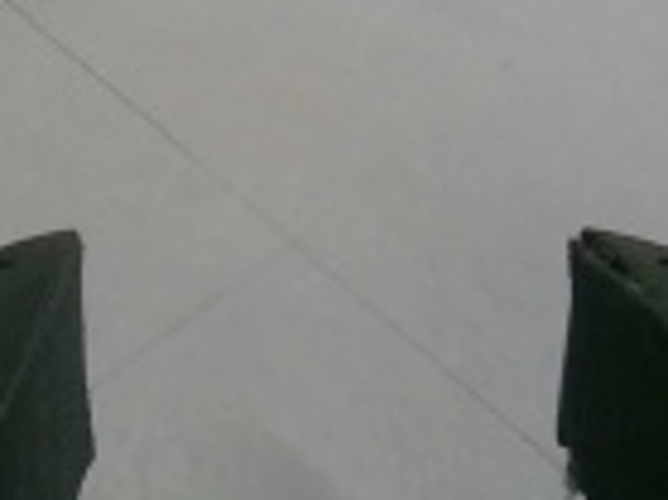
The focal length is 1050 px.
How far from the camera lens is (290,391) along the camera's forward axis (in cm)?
16.1

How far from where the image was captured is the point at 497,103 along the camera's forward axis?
202 millimetres

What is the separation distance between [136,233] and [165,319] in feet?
0.06

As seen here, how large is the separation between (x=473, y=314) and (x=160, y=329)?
0.05 meters

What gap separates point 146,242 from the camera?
0.18m

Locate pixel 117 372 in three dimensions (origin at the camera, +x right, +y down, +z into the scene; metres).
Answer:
(-0.034, 0.019, 0.162)

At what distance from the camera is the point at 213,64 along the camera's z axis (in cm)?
20.8

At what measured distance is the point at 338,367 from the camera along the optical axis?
0.16 m

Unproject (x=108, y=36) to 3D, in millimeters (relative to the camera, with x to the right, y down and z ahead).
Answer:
(-47, -44, 213)

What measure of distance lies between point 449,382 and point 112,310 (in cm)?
5.5

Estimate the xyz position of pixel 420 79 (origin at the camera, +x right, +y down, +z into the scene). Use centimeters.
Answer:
(1.6, -3.3, 20.6)

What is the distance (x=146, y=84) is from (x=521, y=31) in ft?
0.25

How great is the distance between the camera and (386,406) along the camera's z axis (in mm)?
160

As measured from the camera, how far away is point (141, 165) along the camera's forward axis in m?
0.19

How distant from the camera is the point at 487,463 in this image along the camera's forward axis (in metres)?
0.15

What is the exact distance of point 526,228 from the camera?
0.600ft
